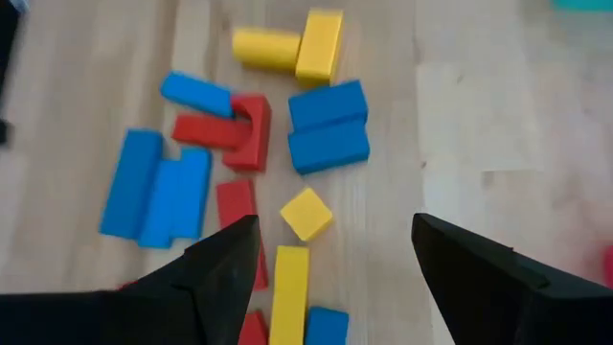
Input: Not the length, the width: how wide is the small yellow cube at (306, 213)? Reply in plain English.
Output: The real-world width of the small yellow cube at (306, 213) is close to 1.2 inches.
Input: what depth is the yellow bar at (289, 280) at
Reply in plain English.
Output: The depth of the yellow bar at (289, 280) is 9.3 inches.
